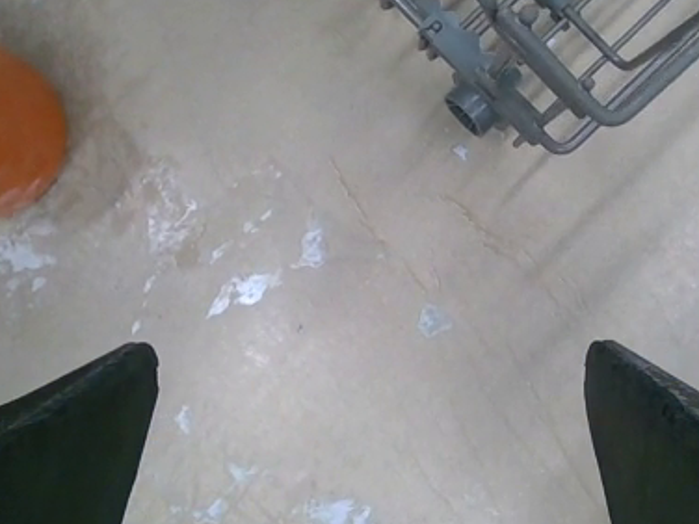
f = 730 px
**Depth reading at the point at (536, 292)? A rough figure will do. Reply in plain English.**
Roughly 14 inches.

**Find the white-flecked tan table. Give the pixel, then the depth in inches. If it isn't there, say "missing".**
(419, 346), 14 inches

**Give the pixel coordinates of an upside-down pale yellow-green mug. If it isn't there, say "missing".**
missing

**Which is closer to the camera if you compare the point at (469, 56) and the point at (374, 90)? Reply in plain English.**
The point at (469, 56), it seems.

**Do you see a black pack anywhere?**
no

